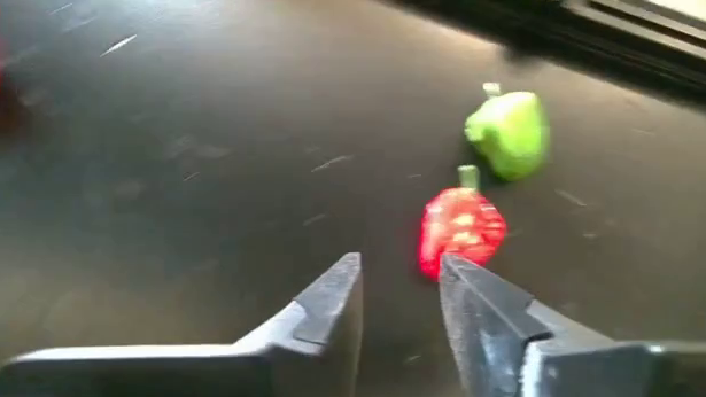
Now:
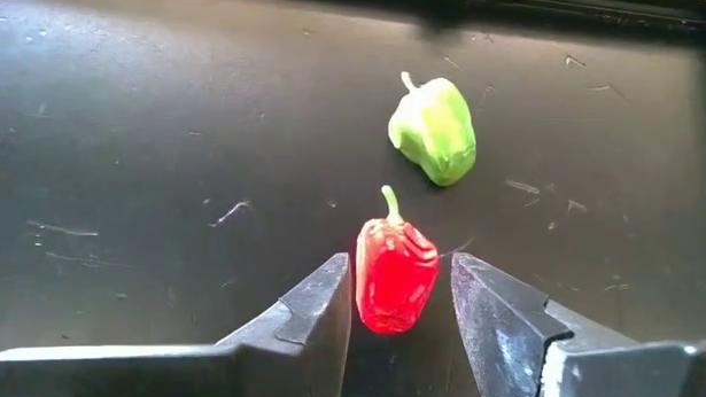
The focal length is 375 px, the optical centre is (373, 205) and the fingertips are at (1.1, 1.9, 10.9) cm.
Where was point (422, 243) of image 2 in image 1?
[491, 215]
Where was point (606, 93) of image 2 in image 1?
[653, 136]
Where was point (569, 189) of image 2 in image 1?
[609, 208]
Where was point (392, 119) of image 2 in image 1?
[470, 118]
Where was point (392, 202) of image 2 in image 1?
[469, 179]
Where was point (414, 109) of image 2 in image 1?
[496, 112]
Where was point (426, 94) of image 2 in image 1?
[509, 101]
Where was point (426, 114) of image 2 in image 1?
[508, 116]
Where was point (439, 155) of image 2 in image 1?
[513, 151]
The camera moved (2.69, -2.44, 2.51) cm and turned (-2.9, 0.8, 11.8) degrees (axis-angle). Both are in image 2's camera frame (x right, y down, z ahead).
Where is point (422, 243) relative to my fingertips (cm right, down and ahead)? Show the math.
In image 1: (491, 215)
Lens distortion: small
Corrected for the turn = (491, 215) rotated by (2.9, -0.8, -11.8) degrees = (483, 172)
Shift in y = 172 − 243 = -71 px
Pixels from centre = 172 − 205 = -33 px
Depth = (focal length × move down − pixels from centre × move ahead) ÷ shift = (375 × (-2.44) − (-33) × 2.51) ÷ (-71) = (-915 − (-82.83)) ÷ (-71) = -832.17 ÷ (-71) = 11.7 cm
Right of the camera = (x − centre x) × depth ÷ focal length = (422 − 373) × 11.7 ÷ 375 = 1.5 cm
Down from the camera = (y − centre y) × depth ÷ focal length = (243 − 205) × 11.7 ÷ 375 = 1.2 cm
From the fingertips = (right, down, depth) − fingertips = (1.5, 1.2, 11.7) − (1.1, 1.9, 10.9) = (0.4, -0.7, 0.8) cm
Between the fingers? maybe
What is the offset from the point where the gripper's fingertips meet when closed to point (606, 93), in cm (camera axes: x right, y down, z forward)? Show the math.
In image 1: (653, 136)
Lens distortion: small
Corrected for the turn = (653, 136) rotated by (2.9, -0.8, -11.8) degrees = (627, 61)
Shift in y = 61 − 93 = -32 px
Pixels from centre = 61 − 205 = -144 px
Depth = (focal length × move down − pixels from centre × move ahead) ÷ shift = (375 × (-2.44) − (-144) × 2.51) ÷ (-32) = (-915 − (-361.44)) ÷ (-32) = -553.56 ÷ (-32) = 17.3 cm
Right of the camera ≈ 10.9 cm
Down from the camera ≈ -5.3 cm
From the fingertips = (right, down, depth) − fingertips = (10.9, -5.3, 17.3) − (1.1, 1.9, 10.9) = (9.8, -7.2, 6.4) cm
Between the fingers? no
